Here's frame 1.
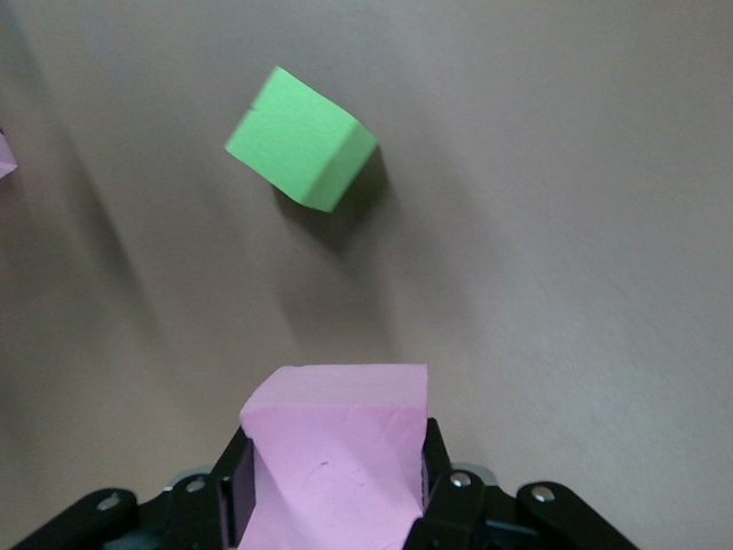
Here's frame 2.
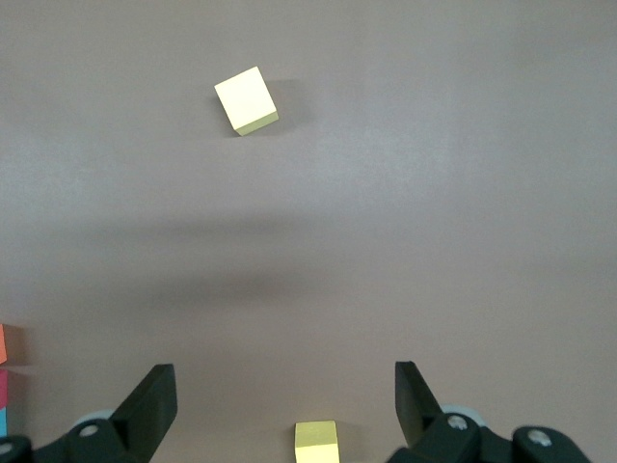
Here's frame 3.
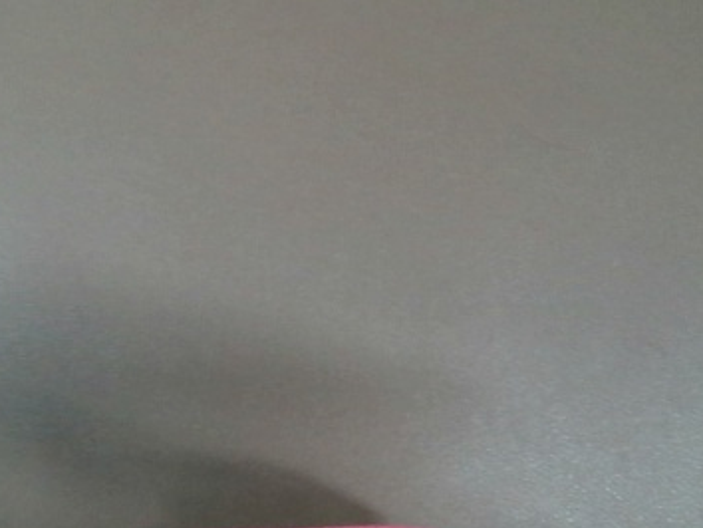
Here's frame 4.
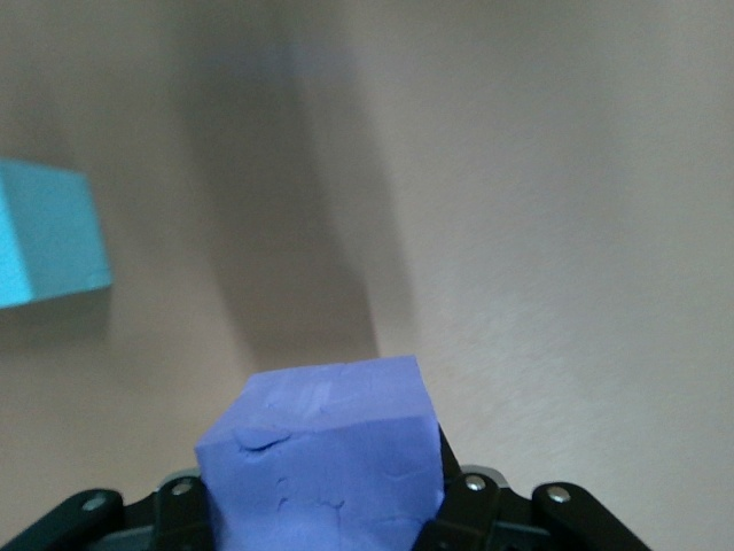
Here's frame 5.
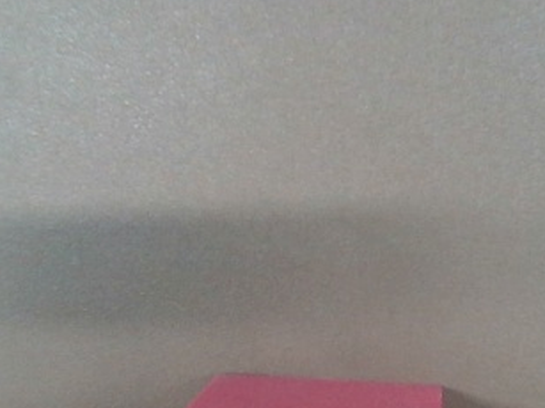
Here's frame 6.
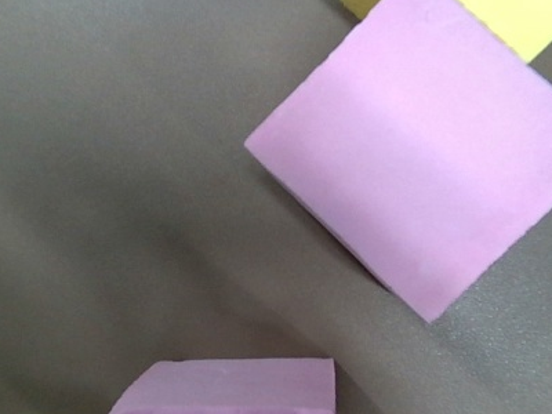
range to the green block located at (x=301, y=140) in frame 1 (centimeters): 26.0
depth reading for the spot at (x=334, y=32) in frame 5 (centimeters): 17.1
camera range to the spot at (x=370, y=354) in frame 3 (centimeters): 21.6
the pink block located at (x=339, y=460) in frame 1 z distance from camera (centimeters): 13.6
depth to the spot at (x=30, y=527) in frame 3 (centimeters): 20.9
